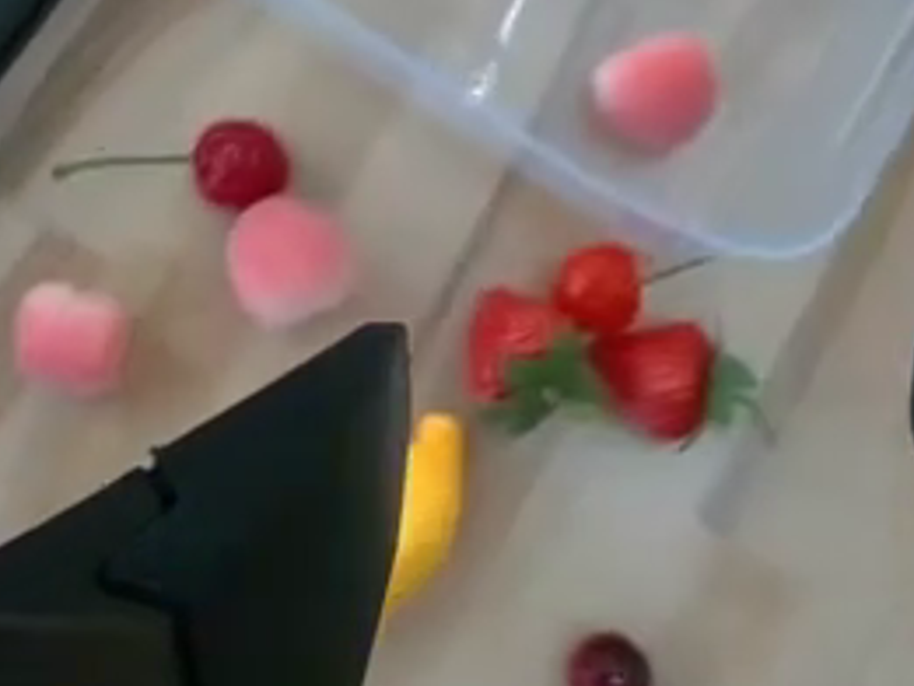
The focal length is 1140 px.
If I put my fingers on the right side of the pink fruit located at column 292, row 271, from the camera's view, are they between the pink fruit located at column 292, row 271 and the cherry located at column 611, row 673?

yes

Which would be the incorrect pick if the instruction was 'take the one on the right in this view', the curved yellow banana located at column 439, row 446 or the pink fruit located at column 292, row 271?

the pink fruit

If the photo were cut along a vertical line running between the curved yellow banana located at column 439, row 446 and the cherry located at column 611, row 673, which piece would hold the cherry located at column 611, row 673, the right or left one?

right

